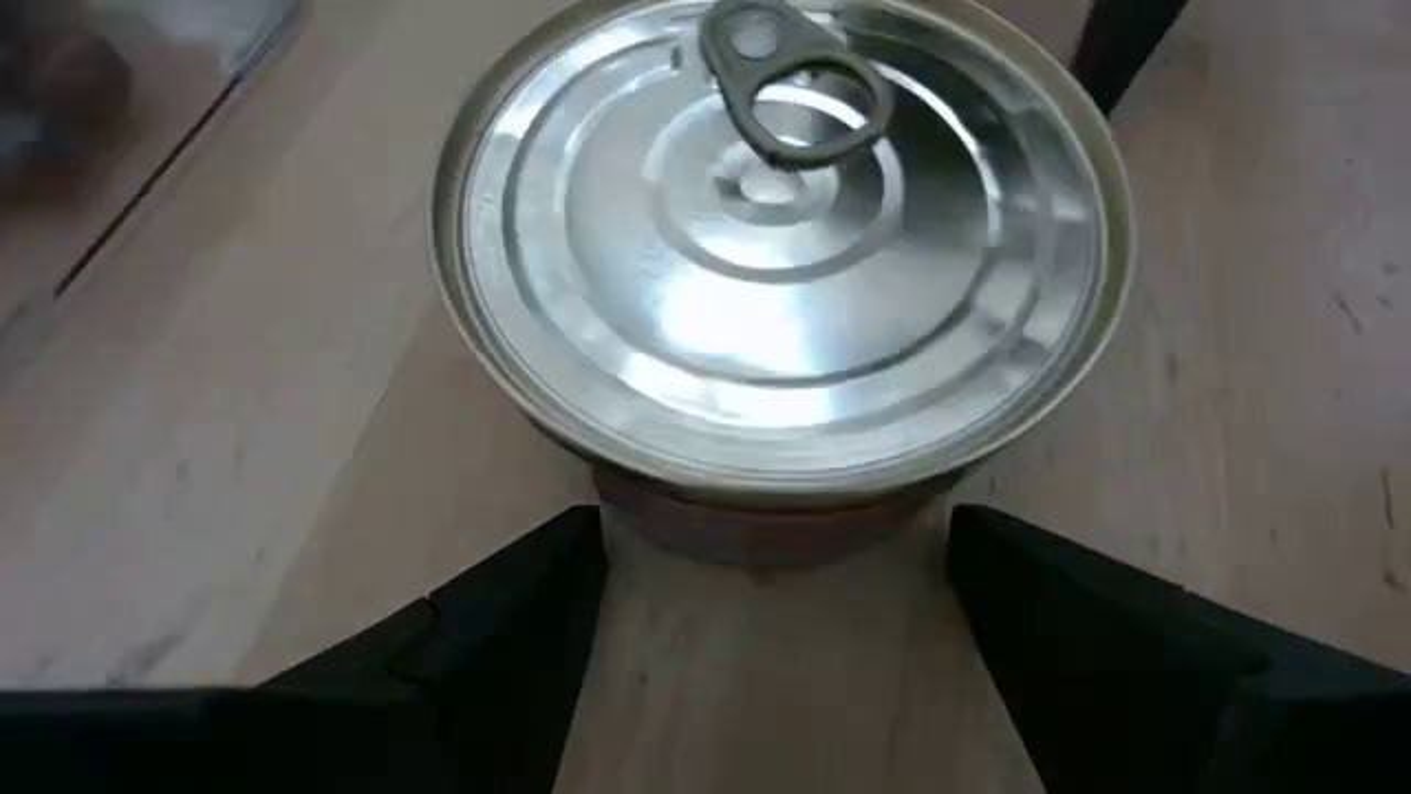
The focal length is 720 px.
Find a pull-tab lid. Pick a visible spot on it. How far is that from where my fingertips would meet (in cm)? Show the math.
Where the fingertips would meet: pixel (777, 530), depth ≈ 11.0 cm
Pull-tab lid: pixel (796, 329), depth ≈ 7.2 cm
Forward = object depth - fingertip depth = 7.2 - 11.0 = -3.8 cm
Right of the fingertips ≈ -0.2 cm
Down from the fingertips ≈ -2.7 cm
Distance = sqrt(forward^2 + right^2 + down^2) = sqrt((-3.8)^2 + (-0.2)^2 + (-2.7)^2) = 4.7 cm
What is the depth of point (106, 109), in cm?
14.5
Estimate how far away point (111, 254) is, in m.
0.131
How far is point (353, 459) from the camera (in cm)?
11.3
